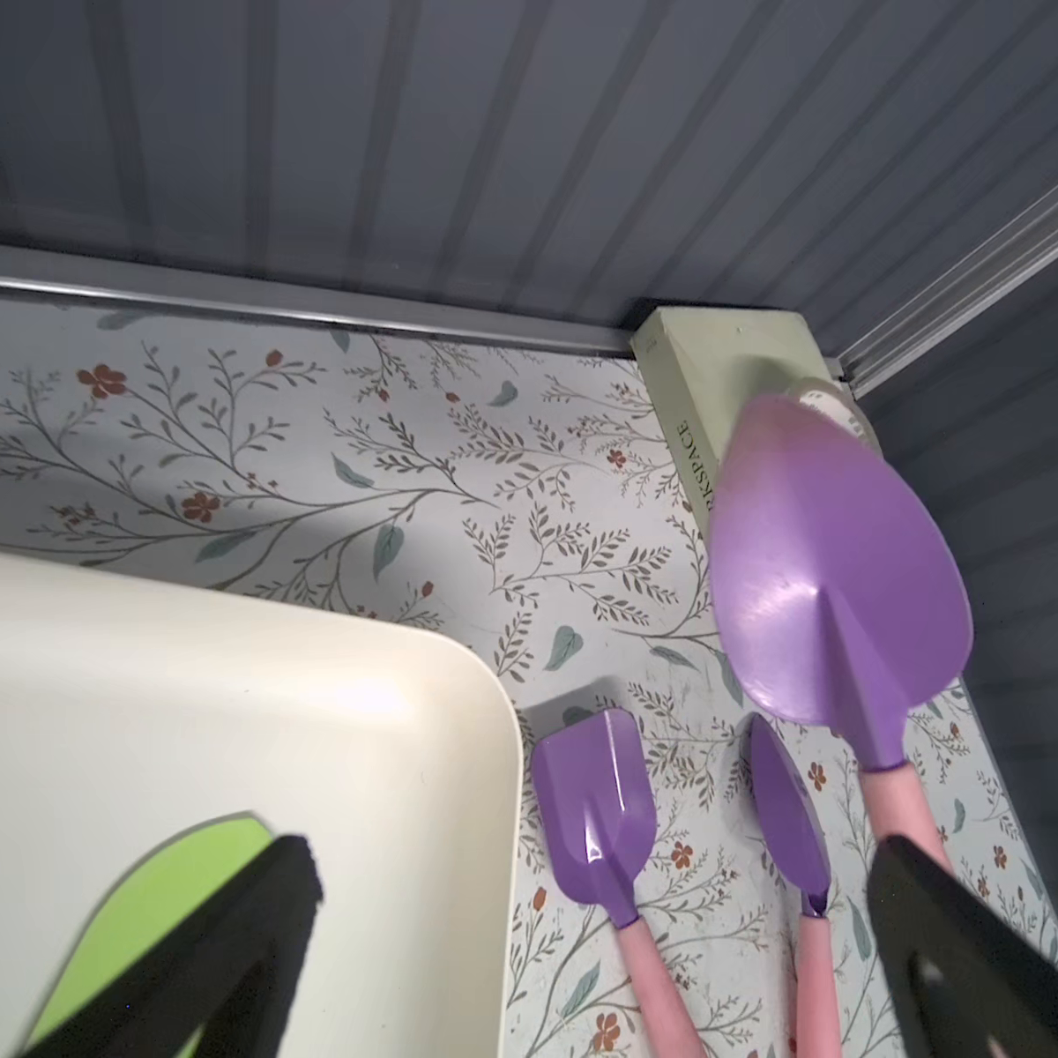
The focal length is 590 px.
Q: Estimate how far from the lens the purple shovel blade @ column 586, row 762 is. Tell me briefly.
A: The purple shovel blade @ column 586, row 762 has a depth from the camera of 32.5 cm.
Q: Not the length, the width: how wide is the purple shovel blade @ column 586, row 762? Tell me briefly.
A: The breadth of the purple shovel blade @ column 586, row 762 is about 6.4 cm.
